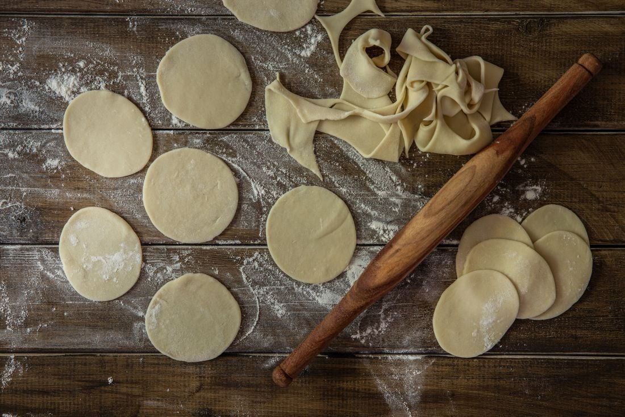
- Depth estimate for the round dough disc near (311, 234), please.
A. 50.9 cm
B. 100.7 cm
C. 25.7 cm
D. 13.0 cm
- A.
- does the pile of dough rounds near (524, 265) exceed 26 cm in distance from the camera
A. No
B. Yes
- B.
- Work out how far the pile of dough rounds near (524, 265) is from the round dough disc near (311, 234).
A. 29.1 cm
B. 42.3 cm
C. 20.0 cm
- C.
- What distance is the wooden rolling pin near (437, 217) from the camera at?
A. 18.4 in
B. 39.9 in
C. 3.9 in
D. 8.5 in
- A.
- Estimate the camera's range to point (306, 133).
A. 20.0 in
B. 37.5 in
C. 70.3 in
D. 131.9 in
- A.
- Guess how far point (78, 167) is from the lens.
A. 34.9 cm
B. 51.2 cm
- B.
